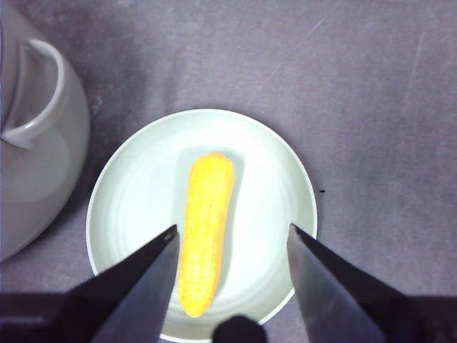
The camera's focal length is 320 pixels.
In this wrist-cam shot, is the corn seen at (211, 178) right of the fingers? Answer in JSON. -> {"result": false}
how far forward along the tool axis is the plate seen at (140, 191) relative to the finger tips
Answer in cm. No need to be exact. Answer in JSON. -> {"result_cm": 16}
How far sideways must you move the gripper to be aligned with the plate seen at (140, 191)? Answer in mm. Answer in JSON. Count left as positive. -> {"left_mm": 89}
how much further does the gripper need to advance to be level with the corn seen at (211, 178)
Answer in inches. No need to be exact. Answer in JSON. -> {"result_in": 5}
